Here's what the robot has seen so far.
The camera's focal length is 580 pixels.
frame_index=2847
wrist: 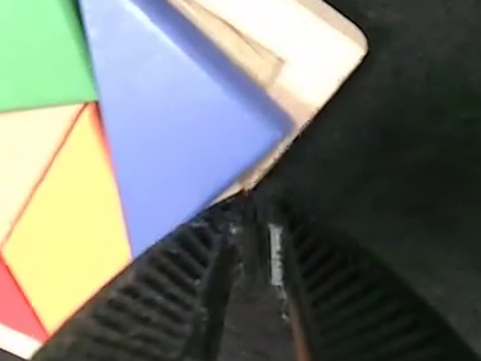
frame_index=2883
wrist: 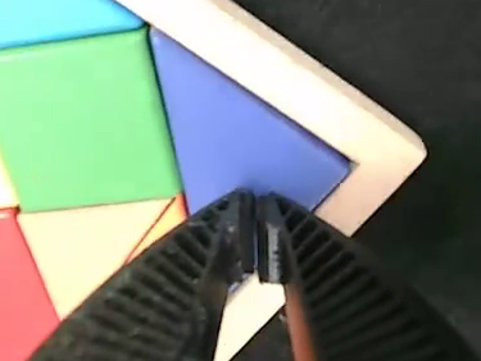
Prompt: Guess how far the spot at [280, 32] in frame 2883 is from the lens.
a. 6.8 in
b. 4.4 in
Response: b.

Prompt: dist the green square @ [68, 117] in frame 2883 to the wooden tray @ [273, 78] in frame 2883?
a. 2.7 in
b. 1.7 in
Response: b.

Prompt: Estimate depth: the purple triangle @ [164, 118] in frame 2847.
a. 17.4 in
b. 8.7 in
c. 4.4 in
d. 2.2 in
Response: c.

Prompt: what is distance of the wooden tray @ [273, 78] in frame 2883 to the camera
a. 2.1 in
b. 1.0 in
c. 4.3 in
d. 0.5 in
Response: c.

